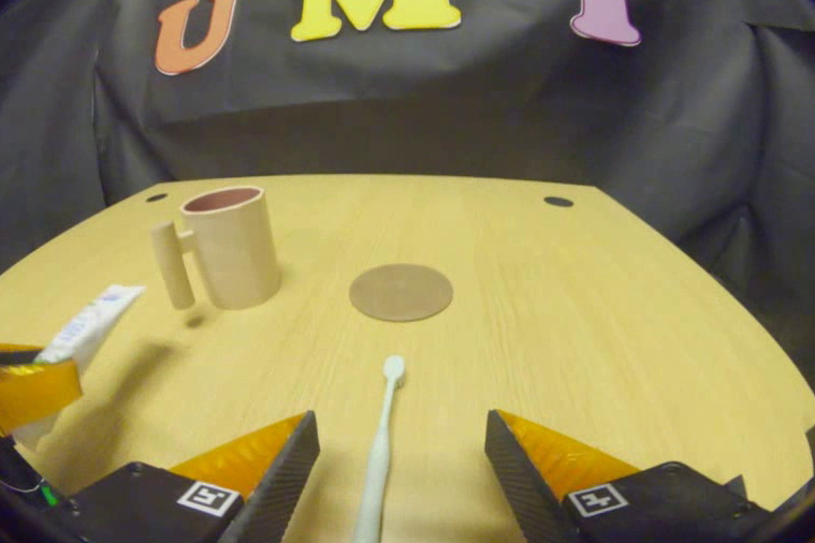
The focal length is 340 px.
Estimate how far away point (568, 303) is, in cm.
27.5
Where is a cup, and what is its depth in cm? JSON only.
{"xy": [231, 246], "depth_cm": 24.6}
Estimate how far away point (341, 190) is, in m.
0.60
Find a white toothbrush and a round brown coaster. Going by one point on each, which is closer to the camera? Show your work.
White toothbrush: at (376, 469), depth ≈ 13.7 cm
Round brown coaster: at (401, 292), depth ≈ 29.4 cm
Depths: 13.7 < 29.4
Answer: white toothbrush
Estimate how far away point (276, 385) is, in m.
0.19
